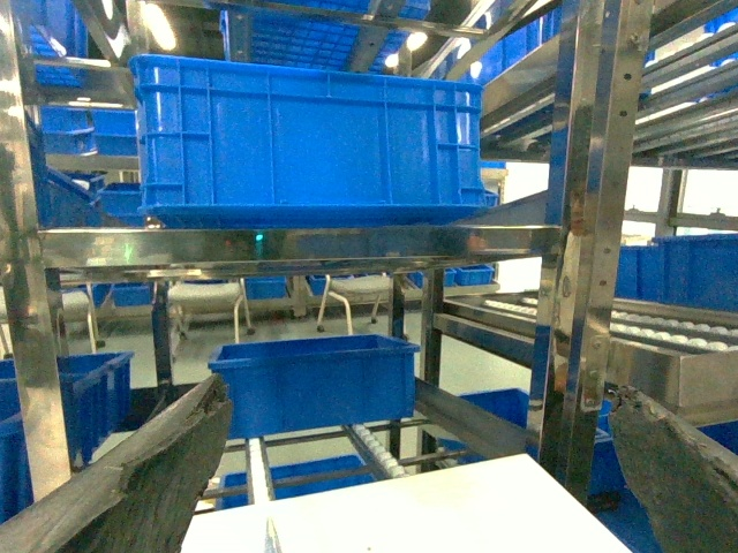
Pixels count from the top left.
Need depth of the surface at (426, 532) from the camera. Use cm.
53.7 centimetres, roughly.

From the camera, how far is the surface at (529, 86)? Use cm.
Depth: 93.4 centimetres.

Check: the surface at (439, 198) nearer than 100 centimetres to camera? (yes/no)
Yes

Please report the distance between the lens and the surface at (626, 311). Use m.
That's 1.256 metres.

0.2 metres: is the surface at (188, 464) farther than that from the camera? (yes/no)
No

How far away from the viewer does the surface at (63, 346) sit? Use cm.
It's 50.7 centimetres away.

